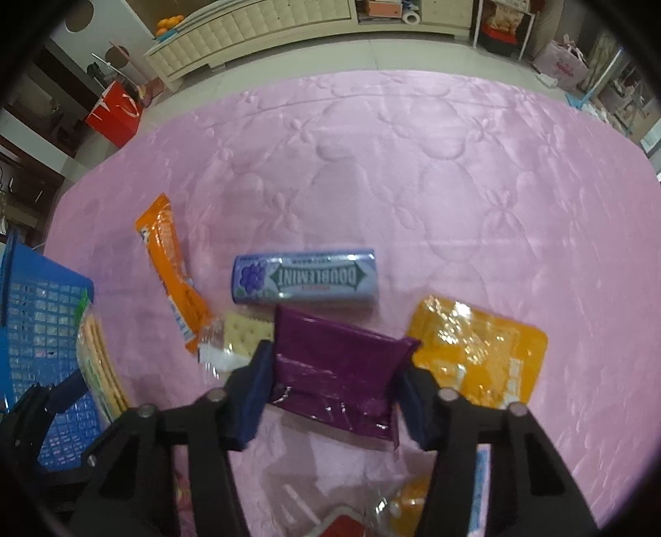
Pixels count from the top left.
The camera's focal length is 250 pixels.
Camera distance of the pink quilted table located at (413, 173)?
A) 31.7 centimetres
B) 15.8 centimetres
B
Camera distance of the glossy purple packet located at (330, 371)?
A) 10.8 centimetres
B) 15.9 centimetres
A
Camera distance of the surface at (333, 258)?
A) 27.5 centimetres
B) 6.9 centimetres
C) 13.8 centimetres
C
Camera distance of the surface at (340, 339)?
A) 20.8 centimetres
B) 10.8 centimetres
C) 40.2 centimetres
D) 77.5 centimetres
B
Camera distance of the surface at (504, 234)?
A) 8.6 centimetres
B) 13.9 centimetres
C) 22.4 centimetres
B
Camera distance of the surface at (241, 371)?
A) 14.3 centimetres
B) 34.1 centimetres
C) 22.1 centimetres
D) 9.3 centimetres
D
